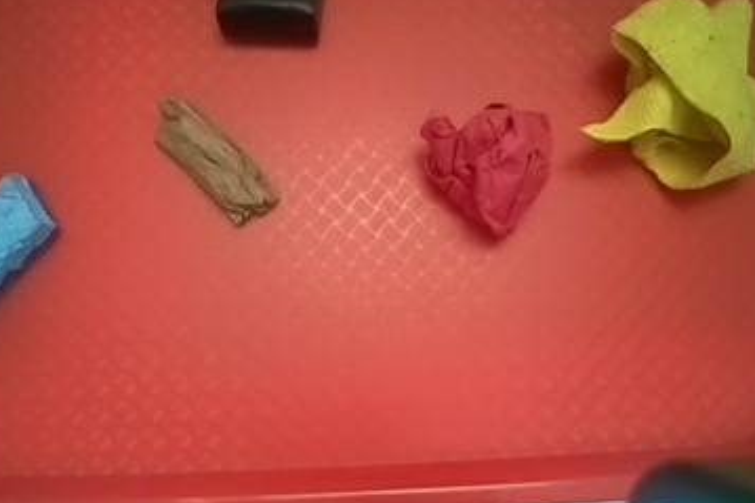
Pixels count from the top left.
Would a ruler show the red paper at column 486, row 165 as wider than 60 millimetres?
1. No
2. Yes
1. No

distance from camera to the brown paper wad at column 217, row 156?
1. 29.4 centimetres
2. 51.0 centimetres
1. 29.4 centimetres

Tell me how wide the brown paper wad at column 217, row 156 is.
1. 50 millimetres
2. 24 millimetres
2. 24 millimetres

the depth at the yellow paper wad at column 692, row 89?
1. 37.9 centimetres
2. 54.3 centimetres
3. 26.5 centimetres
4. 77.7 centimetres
3. 26.5 centimetres

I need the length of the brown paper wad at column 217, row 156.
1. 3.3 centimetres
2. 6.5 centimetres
2. 6.5 centimetres

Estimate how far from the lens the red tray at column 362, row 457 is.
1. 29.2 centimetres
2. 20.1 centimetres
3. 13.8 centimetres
1. 29.2 centimetres

